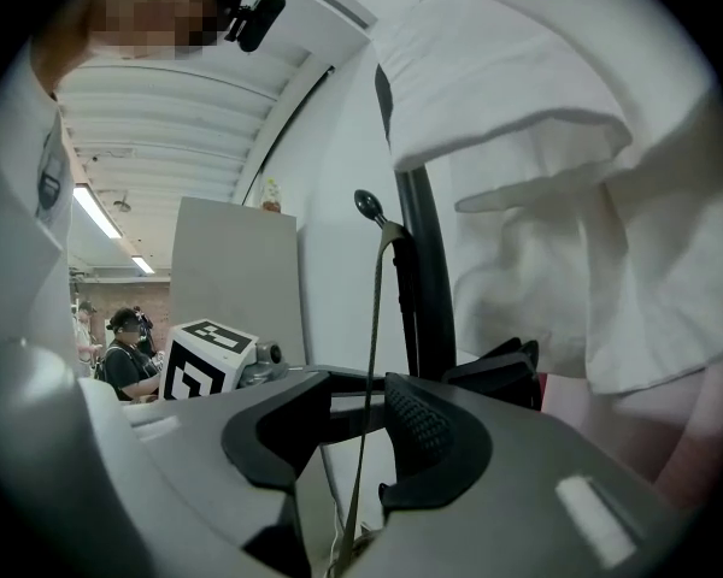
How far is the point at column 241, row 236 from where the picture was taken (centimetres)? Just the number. 51.2
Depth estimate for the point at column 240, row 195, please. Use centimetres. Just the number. 158.9
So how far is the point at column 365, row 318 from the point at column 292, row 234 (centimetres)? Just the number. 43.3
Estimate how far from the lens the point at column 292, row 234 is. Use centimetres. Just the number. 64.2
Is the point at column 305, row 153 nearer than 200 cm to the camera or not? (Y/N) Y.
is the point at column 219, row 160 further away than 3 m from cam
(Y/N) N.
